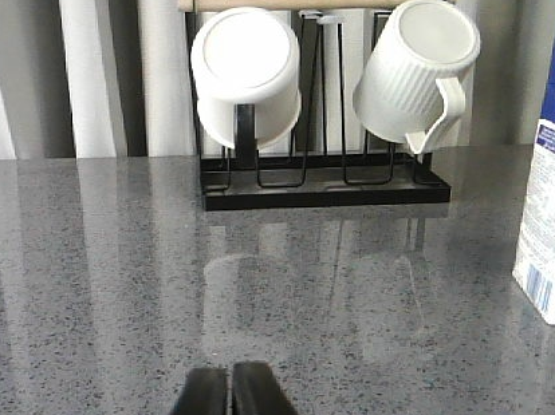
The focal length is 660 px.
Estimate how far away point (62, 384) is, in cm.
33.8
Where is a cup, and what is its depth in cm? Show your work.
Pixel: (409, 94)
Opposite edges: (374, 51), (464, 94)
Size in the image = √((464 - 374)² + (94 - 51)²) = 100 px
True size ≈ 8.3 cm
Distance = focal length × true size / size in the image = 660 × 8.3 / 100 = 54.8 cm
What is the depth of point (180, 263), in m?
0.477
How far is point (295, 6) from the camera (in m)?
0.577
